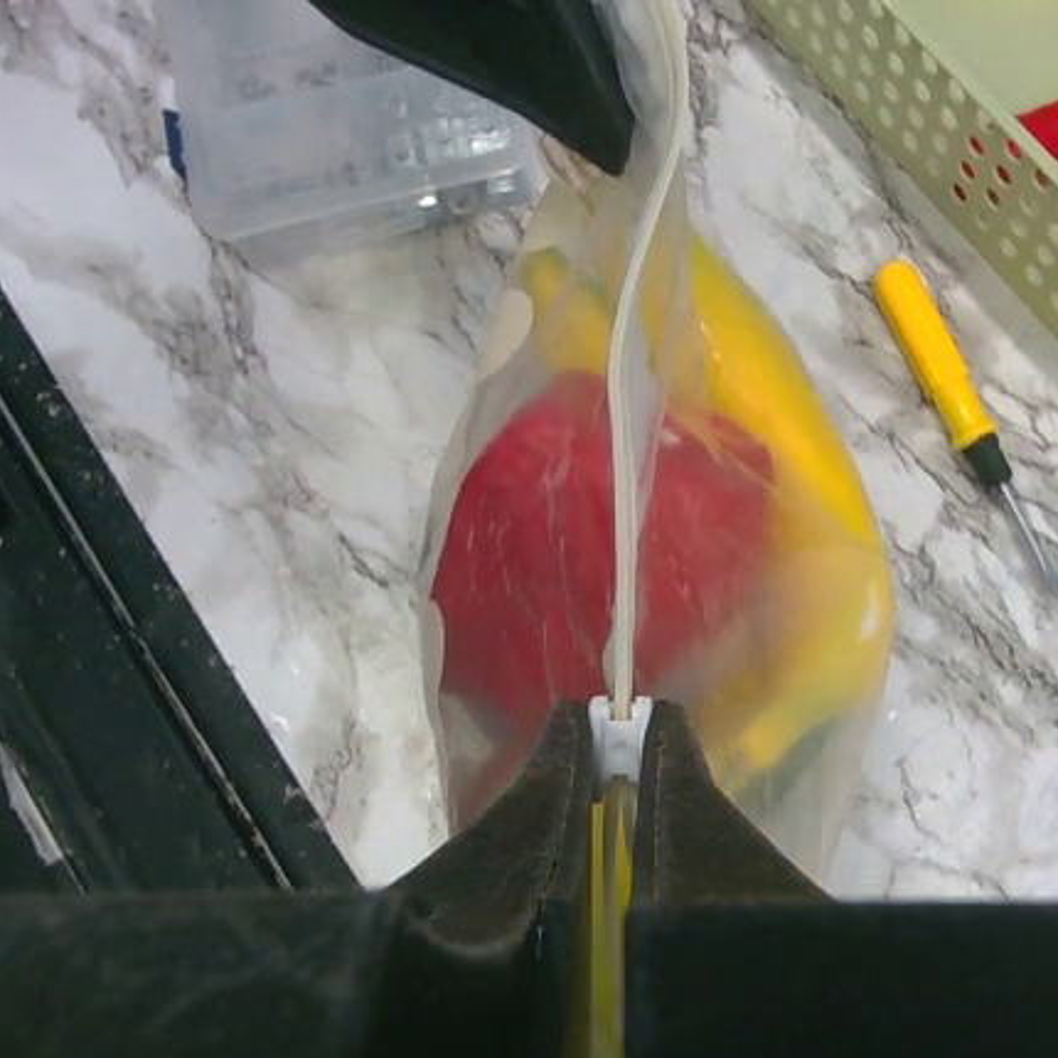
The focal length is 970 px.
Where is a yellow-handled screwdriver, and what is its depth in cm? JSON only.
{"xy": [906, 301], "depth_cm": 38.1}
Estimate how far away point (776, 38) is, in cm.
41.9
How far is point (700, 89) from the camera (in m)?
0.418
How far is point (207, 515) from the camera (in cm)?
39.9
